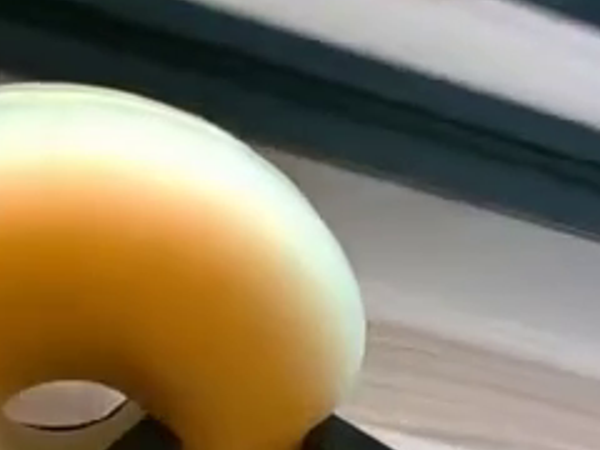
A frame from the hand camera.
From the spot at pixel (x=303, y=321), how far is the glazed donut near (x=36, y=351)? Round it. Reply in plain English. Best guess: 3 cm.
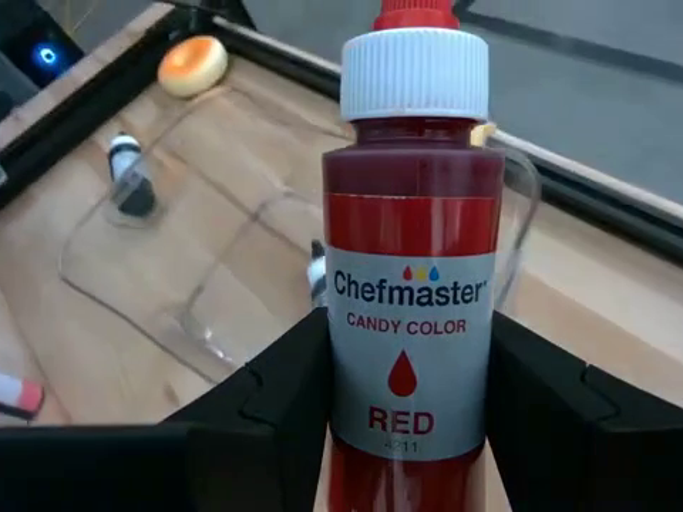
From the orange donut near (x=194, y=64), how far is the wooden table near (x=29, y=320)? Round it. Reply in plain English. Best guess: 31 cm.
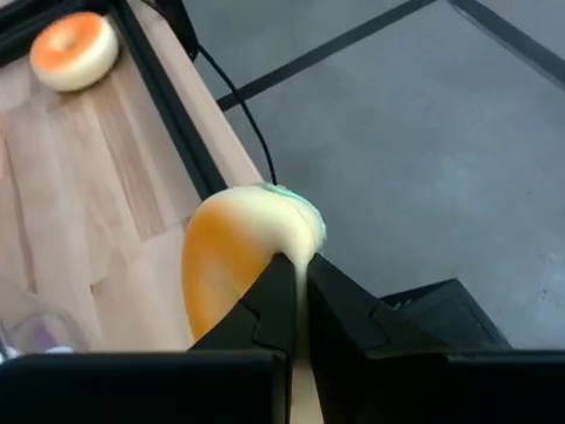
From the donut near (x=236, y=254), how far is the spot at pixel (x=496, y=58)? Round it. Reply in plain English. Best guess: 146 cm.
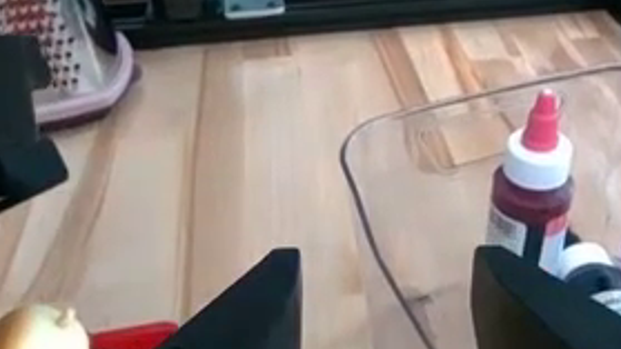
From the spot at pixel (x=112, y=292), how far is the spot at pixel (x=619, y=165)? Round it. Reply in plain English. Best guess: 31 cm.
